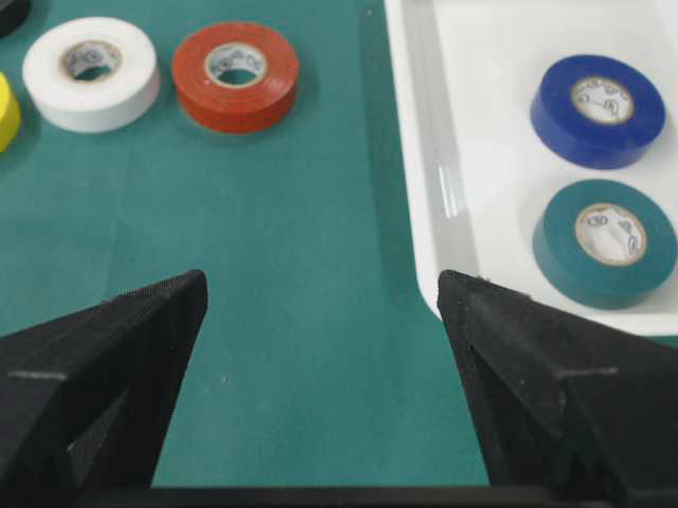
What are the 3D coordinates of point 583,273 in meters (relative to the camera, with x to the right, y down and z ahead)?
(0.124, 0.004, 0.342)

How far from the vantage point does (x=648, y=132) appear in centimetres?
38.9

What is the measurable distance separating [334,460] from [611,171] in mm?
232

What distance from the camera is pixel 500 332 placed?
113 millimetres

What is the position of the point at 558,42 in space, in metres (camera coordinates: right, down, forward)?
(0.147, -0.146, 0.451)

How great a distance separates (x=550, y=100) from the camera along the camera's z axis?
1.306ft

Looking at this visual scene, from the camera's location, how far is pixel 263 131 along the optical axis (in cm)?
40.5

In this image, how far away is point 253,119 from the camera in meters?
0.396

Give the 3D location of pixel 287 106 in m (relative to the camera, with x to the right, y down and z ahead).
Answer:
(-0.028, -0.094, 0.408)

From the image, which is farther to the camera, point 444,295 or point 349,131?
point 349,131

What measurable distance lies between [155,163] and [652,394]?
346 millimetres

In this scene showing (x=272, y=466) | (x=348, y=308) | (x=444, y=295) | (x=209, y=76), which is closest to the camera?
(x=444, y=295)

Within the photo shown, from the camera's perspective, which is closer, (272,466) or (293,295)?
(272,466)

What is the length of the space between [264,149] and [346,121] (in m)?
0.053

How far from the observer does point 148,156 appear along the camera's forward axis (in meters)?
0.393

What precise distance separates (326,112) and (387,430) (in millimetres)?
195

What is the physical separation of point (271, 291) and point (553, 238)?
0.147 metres

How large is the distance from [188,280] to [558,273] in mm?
254

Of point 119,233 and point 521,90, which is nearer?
point 119,233

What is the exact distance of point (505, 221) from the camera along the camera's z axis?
1.243ft

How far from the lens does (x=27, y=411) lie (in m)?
0.081

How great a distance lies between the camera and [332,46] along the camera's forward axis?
1.448ft

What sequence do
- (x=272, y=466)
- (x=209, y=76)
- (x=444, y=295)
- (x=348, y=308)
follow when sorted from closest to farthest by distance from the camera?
(x=444, y=295) < (x=272, y=466) < (x=348, y=308) < (x=209, y=76)
